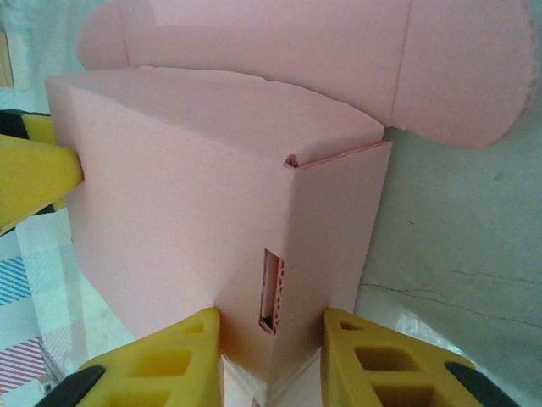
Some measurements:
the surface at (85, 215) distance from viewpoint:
155mm.
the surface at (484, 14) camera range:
67mm.
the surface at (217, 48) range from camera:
123mm.
